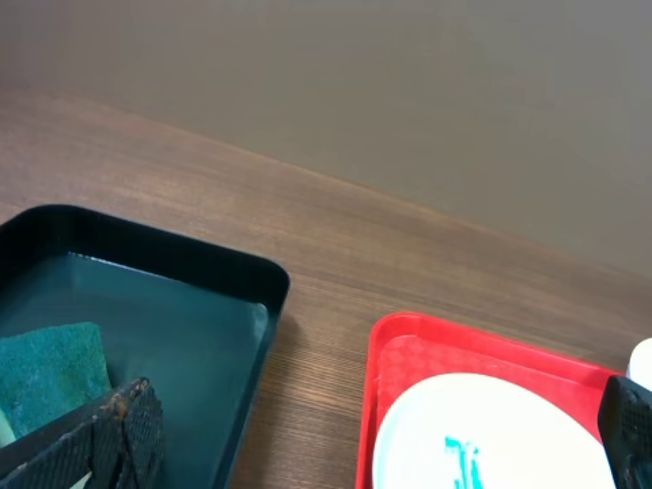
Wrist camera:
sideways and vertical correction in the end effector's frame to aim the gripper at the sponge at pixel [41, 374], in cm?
left 16.7 centimetres; down 7.9 centimetres
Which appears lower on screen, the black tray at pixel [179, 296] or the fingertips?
the fingertips
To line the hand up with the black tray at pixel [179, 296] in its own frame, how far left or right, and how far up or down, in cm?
left 15.2 centimetres; down 10.8 centimetres
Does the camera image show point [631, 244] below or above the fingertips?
above
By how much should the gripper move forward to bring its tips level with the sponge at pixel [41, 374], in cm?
9.3 centimetres
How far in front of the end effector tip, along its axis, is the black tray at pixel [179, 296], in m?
0.208 metres
